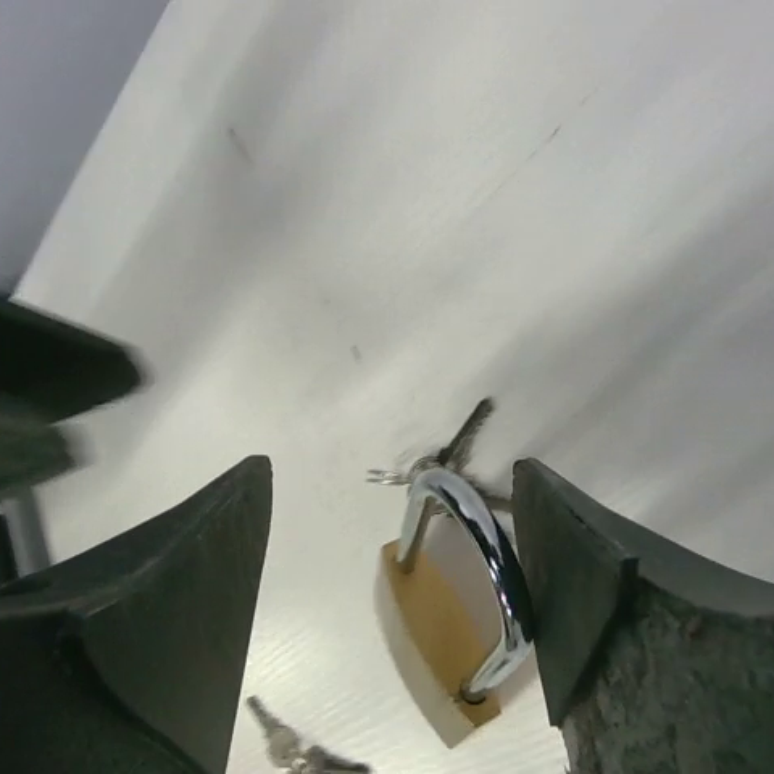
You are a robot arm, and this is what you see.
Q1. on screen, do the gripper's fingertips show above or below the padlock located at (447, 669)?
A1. above

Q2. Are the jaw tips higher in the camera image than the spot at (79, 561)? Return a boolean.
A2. true

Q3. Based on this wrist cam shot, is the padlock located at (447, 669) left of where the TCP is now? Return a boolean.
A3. false

